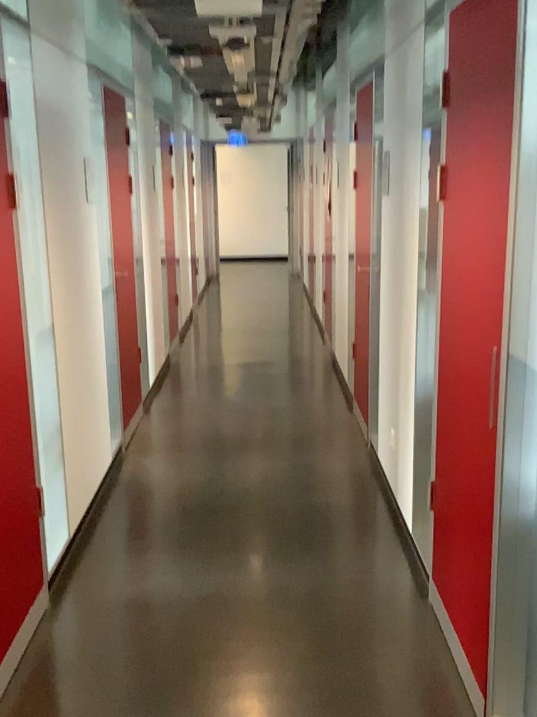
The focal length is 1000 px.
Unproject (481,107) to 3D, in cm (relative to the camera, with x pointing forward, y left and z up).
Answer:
(290, -60, 70)

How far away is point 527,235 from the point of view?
268 centimetres

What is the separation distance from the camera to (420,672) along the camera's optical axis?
3.23m

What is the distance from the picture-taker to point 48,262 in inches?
161

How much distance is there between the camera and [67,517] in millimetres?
4366

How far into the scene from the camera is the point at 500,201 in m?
2.80

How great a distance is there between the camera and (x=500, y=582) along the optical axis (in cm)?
278

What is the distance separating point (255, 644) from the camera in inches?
136

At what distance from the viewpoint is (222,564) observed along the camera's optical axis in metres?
4.19

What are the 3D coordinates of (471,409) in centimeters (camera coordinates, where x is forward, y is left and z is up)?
(305, -62, -15)

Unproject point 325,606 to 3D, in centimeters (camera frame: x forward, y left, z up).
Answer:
(375, -22, -95)

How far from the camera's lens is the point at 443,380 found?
3.23m
